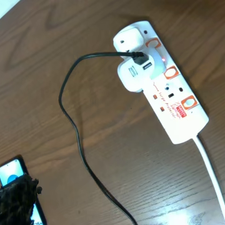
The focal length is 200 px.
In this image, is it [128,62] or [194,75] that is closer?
[128,62]

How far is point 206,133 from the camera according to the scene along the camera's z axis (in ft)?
1.021

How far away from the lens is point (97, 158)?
0.385 meters

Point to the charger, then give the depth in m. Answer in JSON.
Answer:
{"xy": [133, 75], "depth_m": 0.294}

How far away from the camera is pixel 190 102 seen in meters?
0.297

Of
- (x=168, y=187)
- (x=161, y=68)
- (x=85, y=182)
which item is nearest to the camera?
(x=161, y=68)

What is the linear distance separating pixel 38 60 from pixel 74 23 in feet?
0.356

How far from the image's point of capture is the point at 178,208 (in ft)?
1.079

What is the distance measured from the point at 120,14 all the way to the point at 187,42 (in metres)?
0.131

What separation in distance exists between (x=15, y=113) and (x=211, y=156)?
1.326 ft

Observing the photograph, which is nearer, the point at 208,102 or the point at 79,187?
the point at 208,102

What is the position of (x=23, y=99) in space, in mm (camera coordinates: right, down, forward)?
(-189, -29, 451)

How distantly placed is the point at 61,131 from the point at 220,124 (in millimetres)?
292

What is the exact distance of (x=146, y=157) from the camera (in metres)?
0.348

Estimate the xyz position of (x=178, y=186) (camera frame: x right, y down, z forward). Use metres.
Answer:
(0.109, 0.123, 0.328)

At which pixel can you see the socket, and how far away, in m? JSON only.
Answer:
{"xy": [175, 102], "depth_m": 0.303}

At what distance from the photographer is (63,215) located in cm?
41.6

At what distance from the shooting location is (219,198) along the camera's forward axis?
301 millimetres

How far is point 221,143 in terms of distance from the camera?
302 mm
